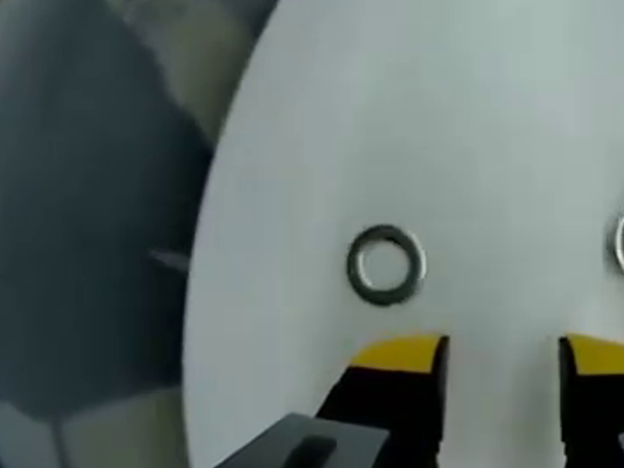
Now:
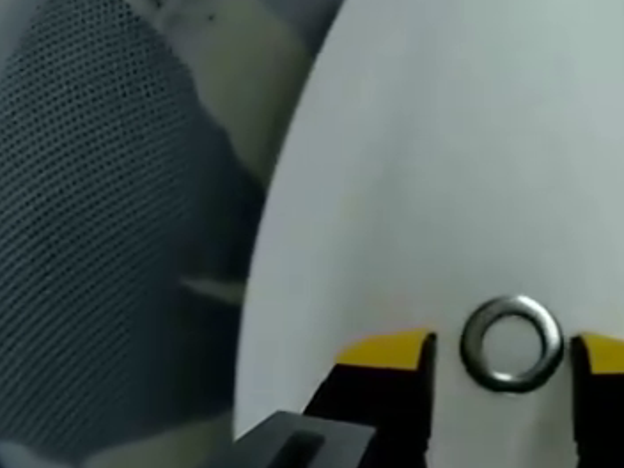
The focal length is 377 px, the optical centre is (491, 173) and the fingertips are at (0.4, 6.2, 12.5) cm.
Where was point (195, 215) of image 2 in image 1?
[161, 188]
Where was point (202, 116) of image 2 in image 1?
[168, 102]
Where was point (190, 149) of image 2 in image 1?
[156, 134]
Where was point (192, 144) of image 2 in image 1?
[158, 129]
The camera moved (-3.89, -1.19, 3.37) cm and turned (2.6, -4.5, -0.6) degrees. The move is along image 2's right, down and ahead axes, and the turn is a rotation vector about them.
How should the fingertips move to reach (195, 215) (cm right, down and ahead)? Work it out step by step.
Match in image 1: (161, 188)
Lens distortion: too large to triangulate
Estimated depth ≈ 13.1 cm
Right of the camera ≈ -13.4 cm
Down from the camera ≈ 1.9 cm
From the fingertips = (right, down, depth) − fingertips = (-13.4, 1.9, 13.1) − (0.4, 6.2, 12.5) = (-13.8, -4.3, 0.6) cm
Would the fingertips close on that exact spot? no
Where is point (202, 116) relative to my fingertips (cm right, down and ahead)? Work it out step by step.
Match in image 1: (168, 102)
Lens distortion: too large to triangulate
Estimated depth ≈ 13.7 cm
Right of the camera ≈ -13.5 cm
Down from the camera ≈ -2.7 cm
From the fingertips = (right, down, depth) − fingertips = (-13.5, -2.7, 13.7) − (0.4, 6.2, 12.5) = (-13.9, -8.9, 1.2) cm
Would the fingertips close on that exact spot? no
